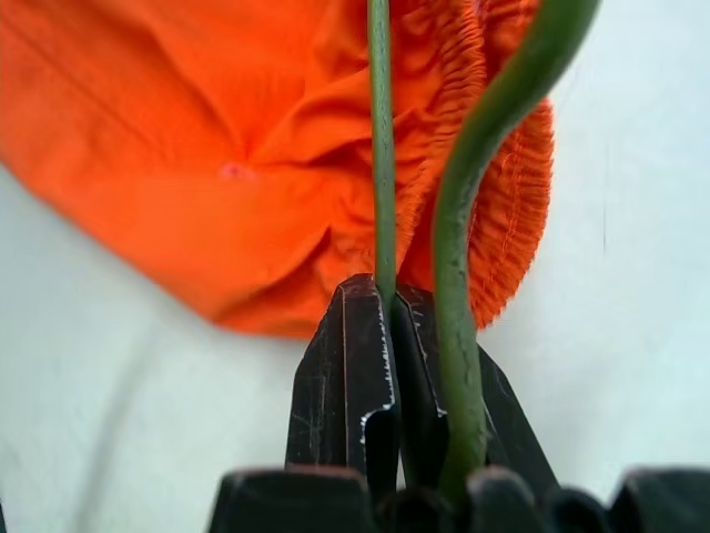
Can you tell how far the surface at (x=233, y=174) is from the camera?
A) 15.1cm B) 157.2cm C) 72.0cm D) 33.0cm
A) 15.1cm

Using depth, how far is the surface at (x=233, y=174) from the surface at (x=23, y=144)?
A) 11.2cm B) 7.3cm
B) 7.3cm

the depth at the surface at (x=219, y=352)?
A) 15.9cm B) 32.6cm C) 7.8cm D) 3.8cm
A) 15.9cm

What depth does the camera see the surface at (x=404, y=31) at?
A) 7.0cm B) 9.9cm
B) 9.9cm

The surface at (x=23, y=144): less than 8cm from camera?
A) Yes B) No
B) No

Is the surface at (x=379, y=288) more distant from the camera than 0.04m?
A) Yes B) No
A) Yes

